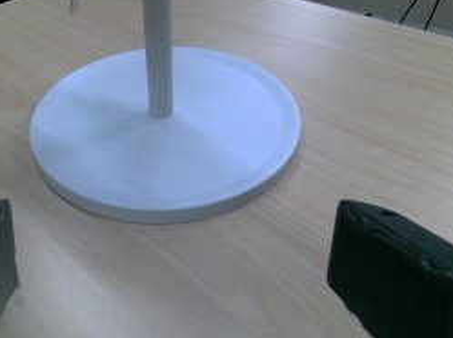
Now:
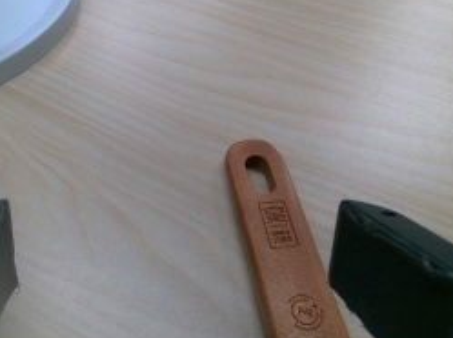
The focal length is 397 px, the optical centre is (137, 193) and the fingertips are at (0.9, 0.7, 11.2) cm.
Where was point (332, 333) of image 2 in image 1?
out of view
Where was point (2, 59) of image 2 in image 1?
[251, 187]
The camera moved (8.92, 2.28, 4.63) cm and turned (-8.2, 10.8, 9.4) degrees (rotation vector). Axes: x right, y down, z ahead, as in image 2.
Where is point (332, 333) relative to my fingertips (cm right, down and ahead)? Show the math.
Match in image 1: out of view, so can't triangulate
Depth by eye ≈ 12.5 cm
Right of the camera = (x − centre x) × depth ÷ focal length = (332 − 137) × 12.5 ÷ 397 = 6.1 cm
Down from the camera = (y − centre y) × depth ÷ focal length = (333 − 193) × 12.5 ÷ 397 = 4.4 cm
Offset = (right, down, depth) − fingertips = (6.1, 4.4, 12.5) − (0.9, 0.7, 11.2) = (5.2, 3.7, 1.3) cm
Is that point where the fingertips would close? no
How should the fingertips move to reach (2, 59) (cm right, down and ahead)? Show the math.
Match in image 1: (251, 187)
Lens distortion: small
Without the rotation = (251, 187) rotated by (8.2, -10.8, -9.4) degrees = (168, 119)
Parallax in x = 168 − 2 = 166 px
Pixels from centre = 168 − 137 = 31 px
Depth = (focal length × move right − pixels from centre × move ahead) ÷ parallax = (397 × 8.92 − 31 × 4.63) ÷ 166 = (3541.24 − 143.53) ÷ 166 = 3397.71 ÷ 166 = 20.5 cm
Right of the camera = (x − centre x) × depth ÷ focal length = (2 − 137) × 20.5 ÷ 397 = -7.0 cm
Down from the camera = (y − centre y) × depth ÷ focal length = (59 − 193) × 20.5 ÷ 397 = -6.9 cm
Offset = (right, down, depth) − fingertips = (-7.0, -6.9, 20.5) − (0.9, 0.7, 11.2) = (-7.9, -7.6, 9.3) cm
Is that point where the fingertips would close? no
